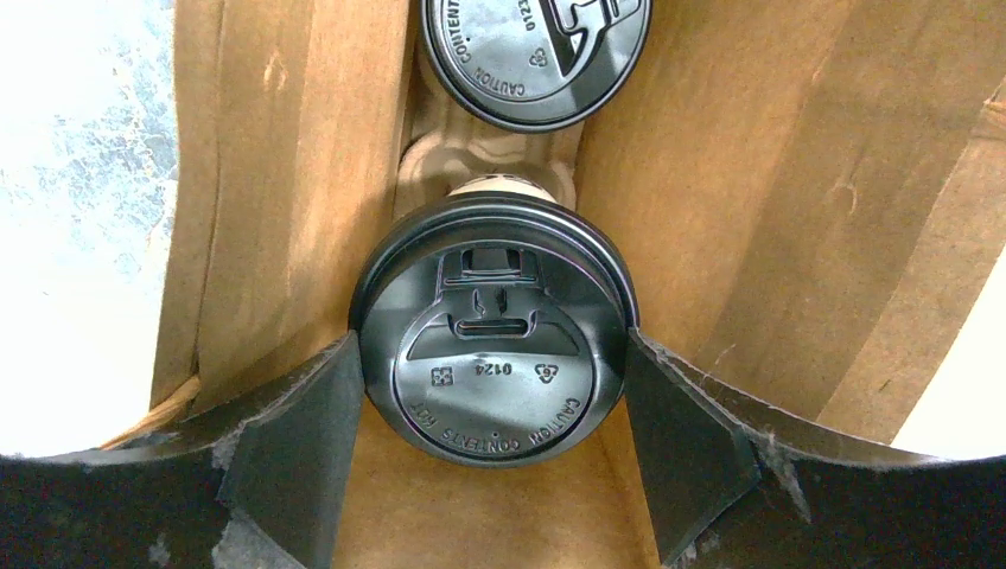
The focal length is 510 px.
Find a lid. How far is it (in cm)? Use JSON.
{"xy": [494, 314], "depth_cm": 13.8}
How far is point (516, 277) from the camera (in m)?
0.137
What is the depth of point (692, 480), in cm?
9.7
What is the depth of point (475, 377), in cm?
14.6
